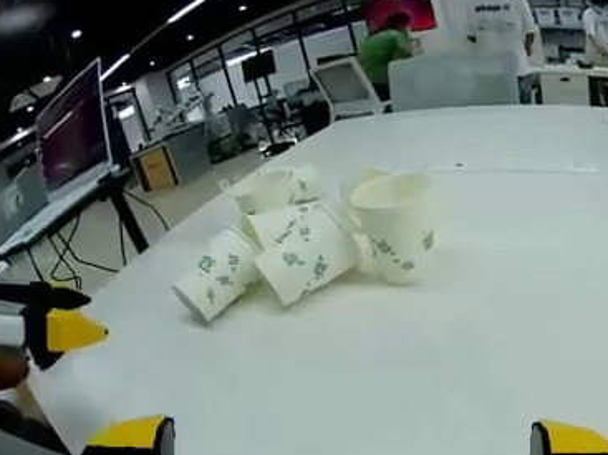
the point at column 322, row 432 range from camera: 195 millimetres.
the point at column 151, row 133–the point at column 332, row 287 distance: 5632 millimetres.
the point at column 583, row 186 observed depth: 366 millimetres.
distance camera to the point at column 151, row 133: 5127 millimetres.
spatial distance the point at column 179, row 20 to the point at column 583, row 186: 5710 millimetres.
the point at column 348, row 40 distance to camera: 4866 millimetres.
